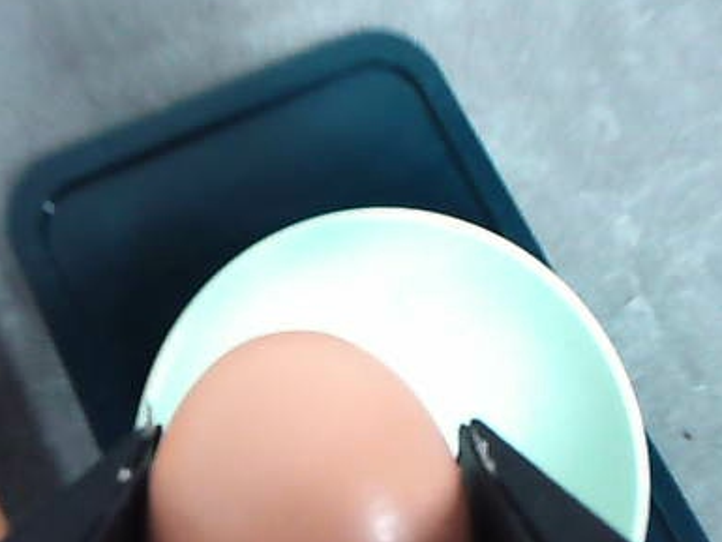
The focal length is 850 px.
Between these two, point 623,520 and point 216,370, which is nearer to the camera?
point 216,370

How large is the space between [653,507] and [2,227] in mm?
238

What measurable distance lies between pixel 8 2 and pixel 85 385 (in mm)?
143

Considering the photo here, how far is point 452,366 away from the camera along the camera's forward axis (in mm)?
278

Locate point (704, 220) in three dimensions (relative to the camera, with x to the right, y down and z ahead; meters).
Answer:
(0.129, -0.019, 0.328)

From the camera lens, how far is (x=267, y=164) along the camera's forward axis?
30.1 cm

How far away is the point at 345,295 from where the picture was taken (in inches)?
10.54

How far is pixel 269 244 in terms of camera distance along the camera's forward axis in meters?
0.24

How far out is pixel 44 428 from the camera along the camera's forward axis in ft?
0.89

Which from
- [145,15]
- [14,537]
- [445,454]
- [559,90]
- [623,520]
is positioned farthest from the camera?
[559,90]

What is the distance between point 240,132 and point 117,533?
218 millimetres

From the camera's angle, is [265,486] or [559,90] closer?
[265,486]

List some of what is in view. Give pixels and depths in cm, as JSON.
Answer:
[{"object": "bowl", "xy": [503, 340], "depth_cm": 26.8}, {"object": "egg", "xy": [310, 518], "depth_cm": 9.9}]

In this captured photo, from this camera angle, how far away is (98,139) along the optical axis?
0.29 meters

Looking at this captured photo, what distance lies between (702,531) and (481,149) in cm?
14.9

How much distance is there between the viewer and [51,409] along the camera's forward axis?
27.2 centimetres

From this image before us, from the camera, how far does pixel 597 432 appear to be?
24.6cm

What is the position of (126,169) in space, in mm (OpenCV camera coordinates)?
(-81, -35, 292)
